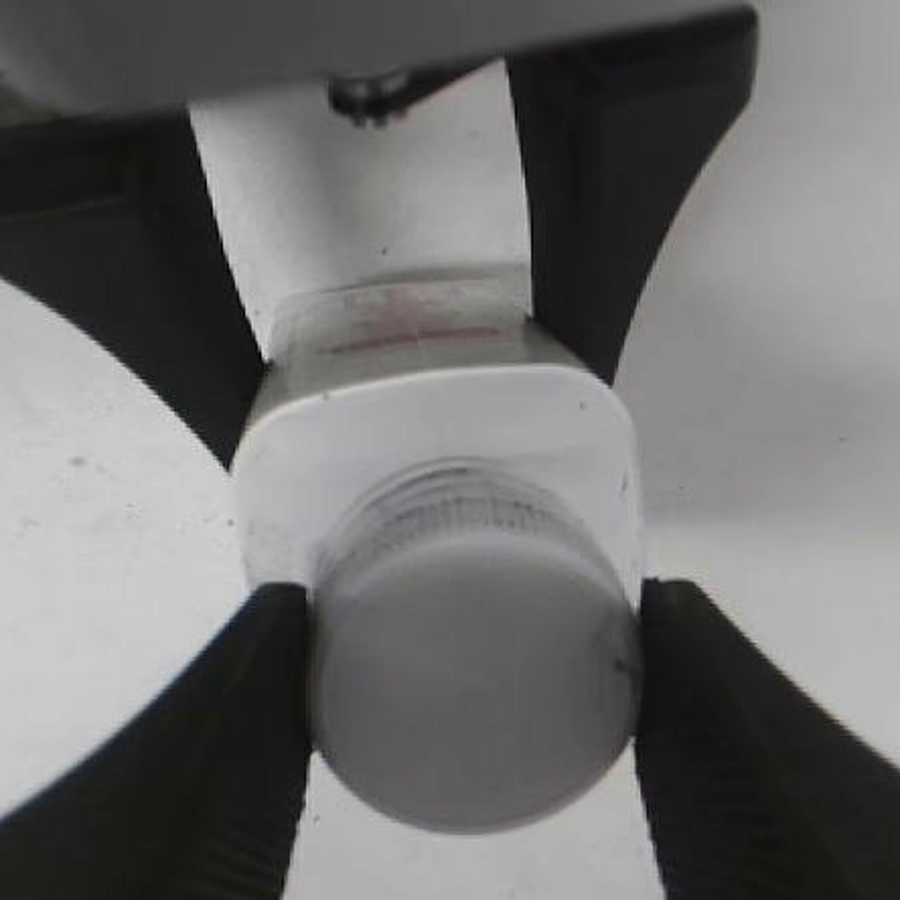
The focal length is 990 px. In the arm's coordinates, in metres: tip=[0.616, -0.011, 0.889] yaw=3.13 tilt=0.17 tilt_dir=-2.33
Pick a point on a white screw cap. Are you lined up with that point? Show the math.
White screw cap: pixel (467, 700)
Going straight down, the gripper lands at: (477, 658)
Offset right in the picture ≈ -0.002 m
Offset up in the picture ≈ -0.001 m
Picture right, in the arm's axes = (cos(yaw), sin(yaw)) = (cos(3.13), sin(3.13)) = (-1.000, 0.012)
Picture up, in the arm's axes = (-sin(yaw), cos(yaw)) = (-0.012, -1.000)
Move = offset right × picture right + offset up × picture up = -0.002 × (-1.000, 0.012) + (-0.001) × (-0.012, -1.000) = (0.002, 0.001) m
New position = tip + move = (0.616, -0.011) + (0.002, 0.001) = (0.618, -0.010) m
Distance to move = √(0.002² + 0.001²) = 0.002 m
Lined up (within 0.02 m)? 0.002 < 0.02, so yes
